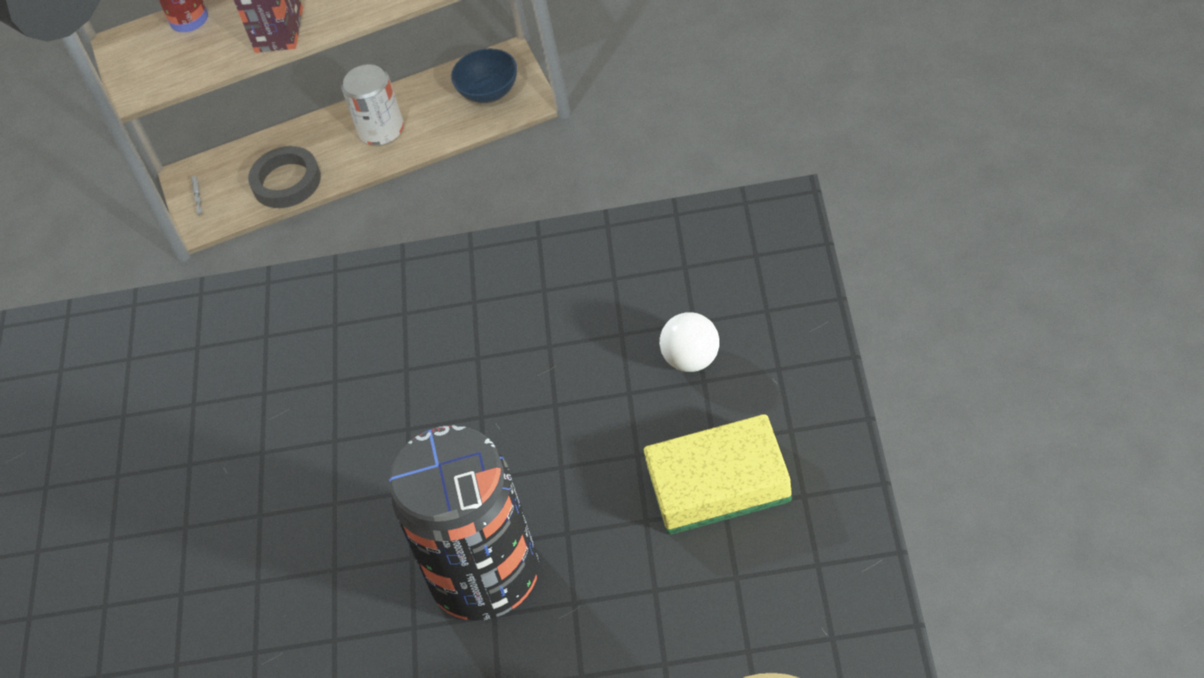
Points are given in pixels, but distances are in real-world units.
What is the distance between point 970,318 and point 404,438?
128.1 cm

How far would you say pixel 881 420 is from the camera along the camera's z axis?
2240mm

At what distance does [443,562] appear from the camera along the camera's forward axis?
105.3cm

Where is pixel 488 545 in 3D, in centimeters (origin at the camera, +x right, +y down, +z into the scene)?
(-6.9, 12.7, 104.8)

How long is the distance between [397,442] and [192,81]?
133.1cm

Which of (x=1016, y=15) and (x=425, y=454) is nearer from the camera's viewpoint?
(x=425, y=454)

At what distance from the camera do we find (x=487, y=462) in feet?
3.402

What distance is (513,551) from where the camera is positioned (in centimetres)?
107.4

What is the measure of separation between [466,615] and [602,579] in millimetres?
92

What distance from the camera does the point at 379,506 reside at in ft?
3.878

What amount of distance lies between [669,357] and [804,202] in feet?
0.616

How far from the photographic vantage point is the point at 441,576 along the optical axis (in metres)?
1.071

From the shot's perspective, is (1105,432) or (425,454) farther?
(1105,432)

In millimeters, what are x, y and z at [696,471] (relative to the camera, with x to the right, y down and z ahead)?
(62, 88, 1129)

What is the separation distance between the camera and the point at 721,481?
1121 mm

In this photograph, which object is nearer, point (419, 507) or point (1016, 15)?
point (419, 507)

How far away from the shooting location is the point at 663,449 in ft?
3.750
